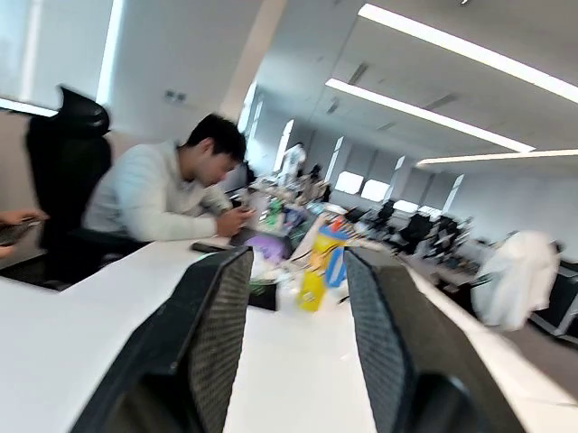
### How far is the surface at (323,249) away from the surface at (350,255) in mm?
About 576 millimeters.

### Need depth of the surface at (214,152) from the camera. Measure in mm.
About 1041 millimeters.

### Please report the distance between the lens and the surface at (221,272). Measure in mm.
About 70 millimeters.

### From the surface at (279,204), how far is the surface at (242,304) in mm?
About 1473 millimeters.

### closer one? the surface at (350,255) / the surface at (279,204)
The surface at (350,255).

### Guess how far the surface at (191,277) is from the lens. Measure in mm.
About 69 millimeters.

